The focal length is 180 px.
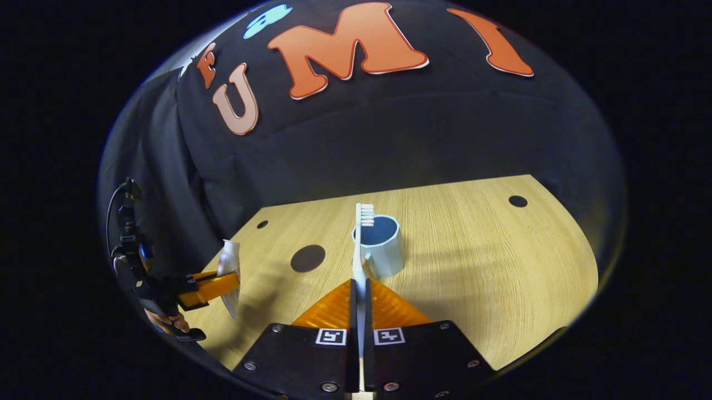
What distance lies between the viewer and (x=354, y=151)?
1.547 ft

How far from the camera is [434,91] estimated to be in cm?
29.3

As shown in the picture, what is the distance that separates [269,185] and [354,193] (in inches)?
13.54

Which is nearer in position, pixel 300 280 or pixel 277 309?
pixel 277 309

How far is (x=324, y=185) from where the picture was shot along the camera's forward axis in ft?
1.916

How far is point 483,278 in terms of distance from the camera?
0.215 metres

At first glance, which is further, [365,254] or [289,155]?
[289,155]

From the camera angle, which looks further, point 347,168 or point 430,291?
point 347,168

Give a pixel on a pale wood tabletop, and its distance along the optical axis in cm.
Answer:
[489,266], 22.7 cm

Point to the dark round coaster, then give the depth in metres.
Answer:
(307, 258), 0.388 metres

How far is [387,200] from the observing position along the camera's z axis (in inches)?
20.65

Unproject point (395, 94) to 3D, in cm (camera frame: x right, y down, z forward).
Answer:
(8.7, -28.6, 32.5)

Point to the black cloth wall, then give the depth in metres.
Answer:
(417, 139), 0.402 metres

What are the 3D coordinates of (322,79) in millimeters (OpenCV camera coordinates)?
(-85, -344, 323)

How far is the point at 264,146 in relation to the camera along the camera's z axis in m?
0.515

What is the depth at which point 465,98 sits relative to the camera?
27.8cm

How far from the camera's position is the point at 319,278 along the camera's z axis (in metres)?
0.325

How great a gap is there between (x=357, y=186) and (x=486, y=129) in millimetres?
428

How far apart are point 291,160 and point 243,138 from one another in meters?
0.227

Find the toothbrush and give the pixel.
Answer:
(359, 255)

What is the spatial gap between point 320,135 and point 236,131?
13.95 inches
